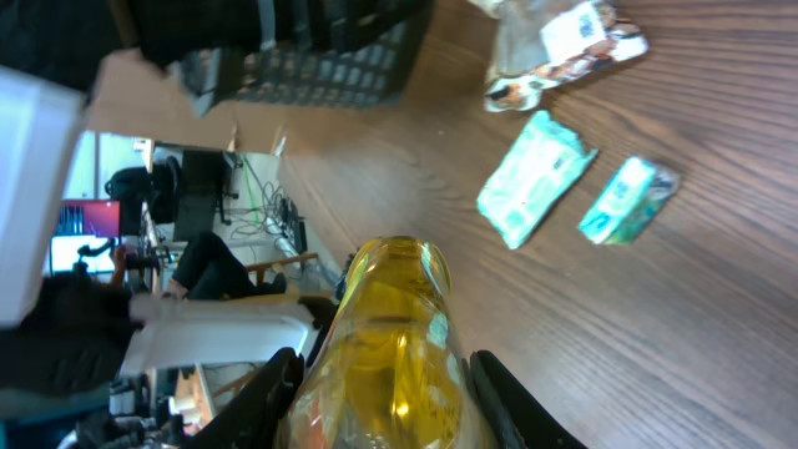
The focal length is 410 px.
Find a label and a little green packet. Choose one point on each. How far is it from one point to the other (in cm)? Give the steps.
Label: pixel (571, 31), depth: about 36.7 cm
Little green packet: pixel (546, 161), depth: about 40.3 cm
Gap across the image: about 11.4 cm
Depth gap = 40.3 - 36.7 = 3.6 cm
Straight-line distance = sqrt(gap across the image^2 + depth gap^2) = sqrt(11.4^2 + 3.6^2) = 12.0 cm
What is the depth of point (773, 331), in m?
0.286
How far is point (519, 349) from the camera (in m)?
0.452
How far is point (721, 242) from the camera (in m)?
0.310
